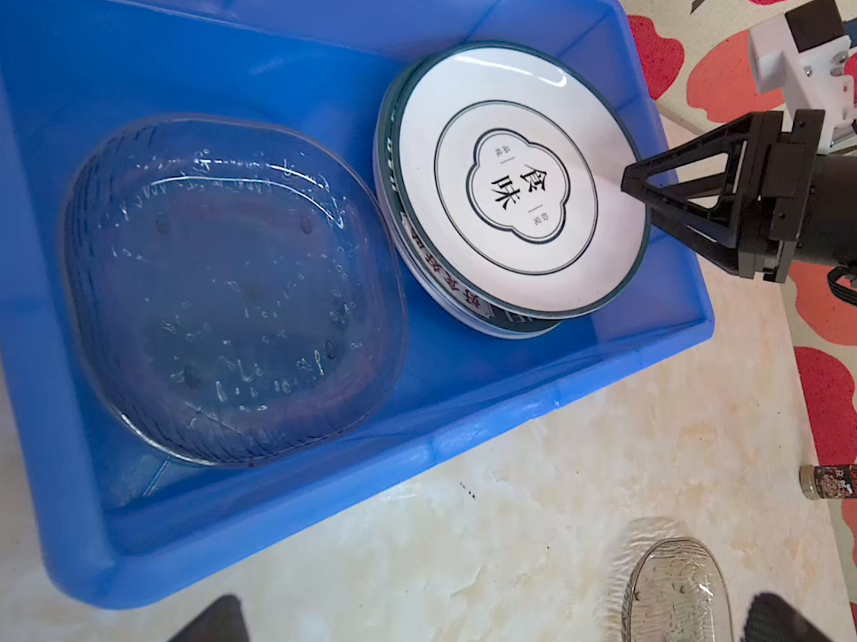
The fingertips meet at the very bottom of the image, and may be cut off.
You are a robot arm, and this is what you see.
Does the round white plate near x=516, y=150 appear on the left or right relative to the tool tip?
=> I'm going with right.
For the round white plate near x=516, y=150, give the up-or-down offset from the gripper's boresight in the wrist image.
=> Estimate: 3.2 cm up.
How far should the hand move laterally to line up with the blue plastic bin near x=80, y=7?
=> Roughly 18.5 cm to the left for the blue plastic bin.
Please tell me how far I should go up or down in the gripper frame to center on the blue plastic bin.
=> Looks like 10.5 cm up.
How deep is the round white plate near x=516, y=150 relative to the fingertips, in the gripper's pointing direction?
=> 30.0 cm.
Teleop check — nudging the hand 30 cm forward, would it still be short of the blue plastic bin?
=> No.
